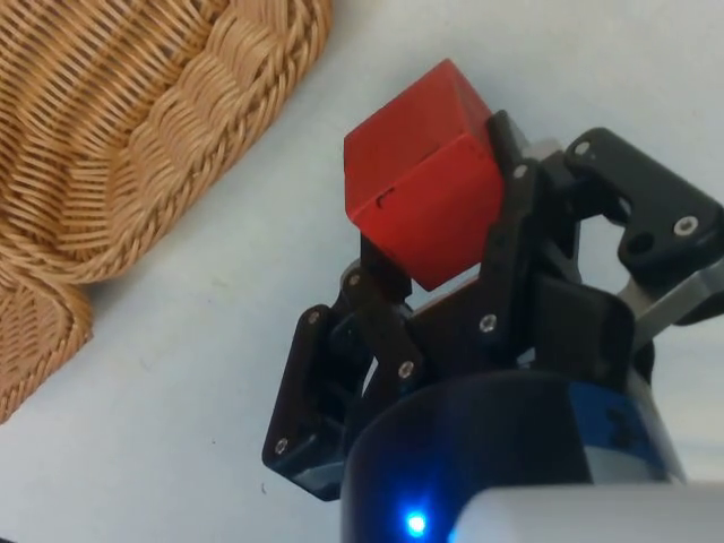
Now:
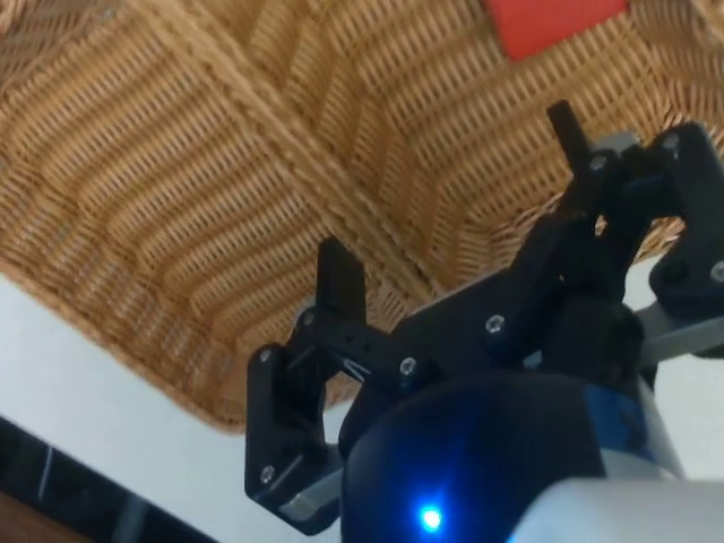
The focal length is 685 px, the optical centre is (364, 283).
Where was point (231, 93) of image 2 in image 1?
out of view
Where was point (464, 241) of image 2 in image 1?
[80, 181]
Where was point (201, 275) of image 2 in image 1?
out of view
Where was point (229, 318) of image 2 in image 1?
out of view
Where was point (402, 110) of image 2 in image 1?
out of view
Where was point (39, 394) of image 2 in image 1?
out of view
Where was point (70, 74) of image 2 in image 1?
out of view
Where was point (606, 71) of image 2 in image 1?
out of view
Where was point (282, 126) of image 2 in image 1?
out of view
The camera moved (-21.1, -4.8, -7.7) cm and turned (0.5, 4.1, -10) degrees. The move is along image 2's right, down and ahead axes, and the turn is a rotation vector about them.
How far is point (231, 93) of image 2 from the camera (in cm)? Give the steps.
Match in image 1: out of view, so can't triangulate
Estimated depth ≈ 31.0 cm
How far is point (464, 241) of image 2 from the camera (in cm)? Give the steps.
Match in image 1: (80, 181)
Lens distortion: small
Corrected for the turn = (80, 181) rotated by (-0.5, -4.1, 10) degrees = (44, 130)
Disparity in x = 44 − 464 = -420 px
Pixels from centre = 44 − 364 = -320 px
Depth = (focal length × move right − pixels from centre × move ahead) ÷ disparity = (685 × (-21.1) − (-320) × (-7.7)) ÷ (-420) = (-14453.5 − 2464) ÷ (-420) = -16917.5 ÷ (-420) = 40.3 cm
